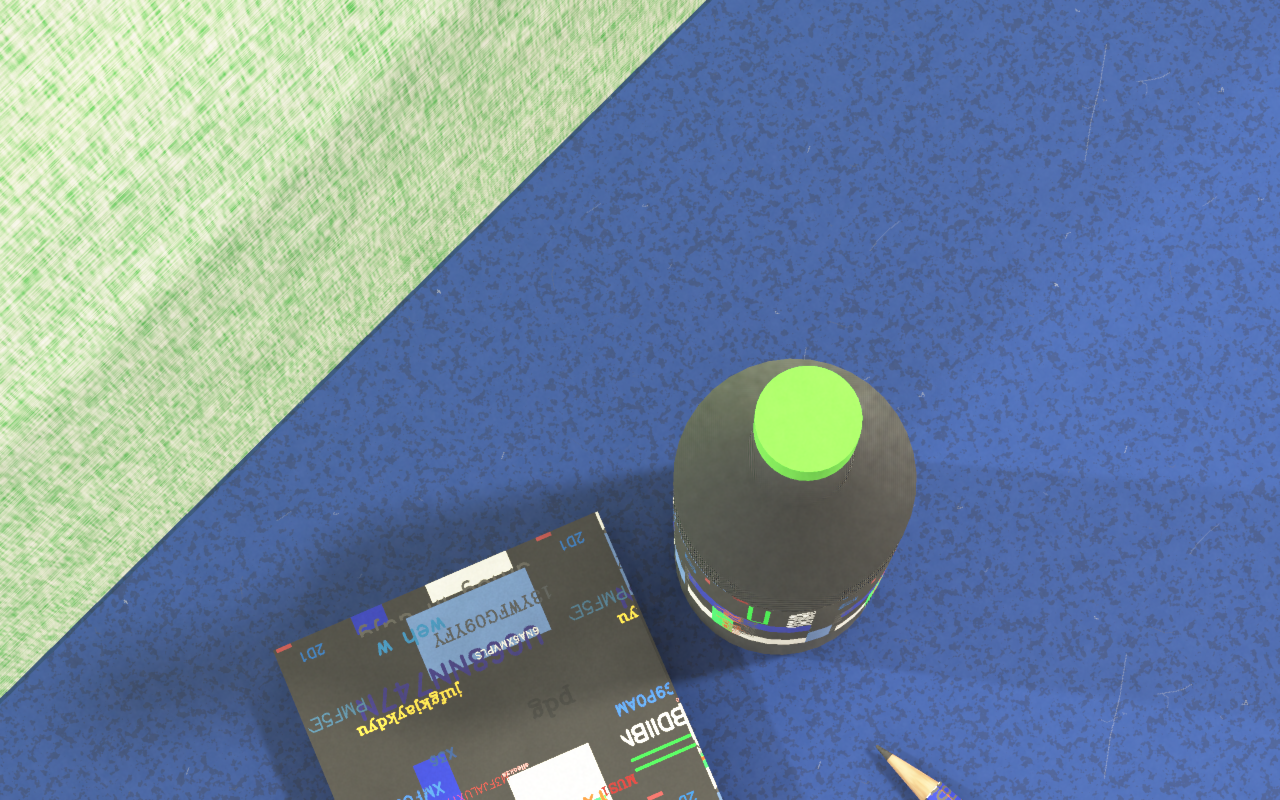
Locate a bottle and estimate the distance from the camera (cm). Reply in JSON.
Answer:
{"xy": [789, 503], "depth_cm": 99.4}

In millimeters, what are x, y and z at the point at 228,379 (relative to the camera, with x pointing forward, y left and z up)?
(1804, 221, 11)

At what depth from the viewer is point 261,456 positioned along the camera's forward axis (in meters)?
1.24

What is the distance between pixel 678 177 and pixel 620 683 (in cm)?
19.3

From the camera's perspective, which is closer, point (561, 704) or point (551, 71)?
point (561, 704)

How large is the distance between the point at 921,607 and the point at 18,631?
78.0 cm

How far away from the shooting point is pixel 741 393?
1.03 meters

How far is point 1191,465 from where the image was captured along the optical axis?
1.24 m

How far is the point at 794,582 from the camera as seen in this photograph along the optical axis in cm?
103.5

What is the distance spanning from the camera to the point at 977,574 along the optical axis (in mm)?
1231

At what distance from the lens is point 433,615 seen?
3.964ft

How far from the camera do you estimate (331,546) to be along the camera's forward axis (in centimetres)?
123.5

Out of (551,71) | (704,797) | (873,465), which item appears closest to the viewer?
(873,465)

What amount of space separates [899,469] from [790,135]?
0.26 metres

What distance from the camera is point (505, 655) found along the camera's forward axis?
1.21 metres

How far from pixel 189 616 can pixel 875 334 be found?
273 mm

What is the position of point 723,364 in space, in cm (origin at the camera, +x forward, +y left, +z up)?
(124.5, -3.1, 1.3)
